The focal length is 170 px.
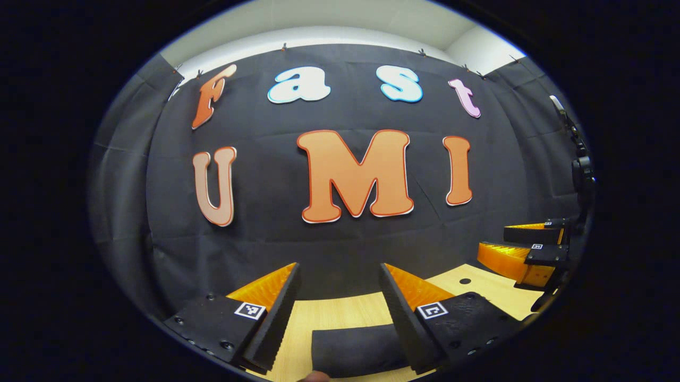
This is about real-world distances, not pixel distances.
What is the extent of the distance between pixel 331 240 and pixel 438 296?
1.495 ft

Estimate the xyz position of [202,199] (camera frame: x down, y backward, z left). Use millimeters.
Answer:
(21, -435, 457)

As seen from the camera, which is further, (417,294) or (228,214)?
(228,214)

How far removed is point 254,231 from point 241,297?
0.46 meters

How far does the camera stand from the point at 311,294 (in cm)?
51.3

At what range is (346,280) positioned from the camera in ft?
1.73

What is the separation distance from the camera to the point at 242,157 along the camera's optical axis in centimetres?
44.9

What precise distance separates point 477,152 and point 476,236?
1.525ft

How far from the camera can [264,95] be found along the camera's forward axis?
18.01 inches

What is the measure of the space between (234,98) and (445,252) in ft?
3.60

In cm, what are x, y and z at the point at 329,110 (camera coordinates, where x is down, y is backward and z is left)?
(-30.0, -48.1, 3.0)

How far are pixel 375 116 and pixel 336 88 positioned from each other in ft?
0.58

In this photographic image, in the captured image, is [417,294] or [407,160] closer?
[417,294]

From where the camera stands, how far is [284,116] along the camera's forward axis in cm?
46.5

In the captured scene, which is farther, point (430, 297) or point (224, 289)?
point (224, 289)

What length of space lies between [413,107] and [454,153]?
0.26 meters

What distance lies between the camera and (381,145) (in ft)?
1.63

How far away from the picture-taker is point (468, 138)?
1.847 ft

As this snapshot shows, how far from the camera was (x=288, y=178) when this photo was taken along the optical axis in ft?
1.61

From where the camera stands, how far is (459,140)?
542mm

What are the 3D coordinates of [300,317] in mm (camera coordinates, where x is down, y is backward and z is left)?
(514, -456, 142)
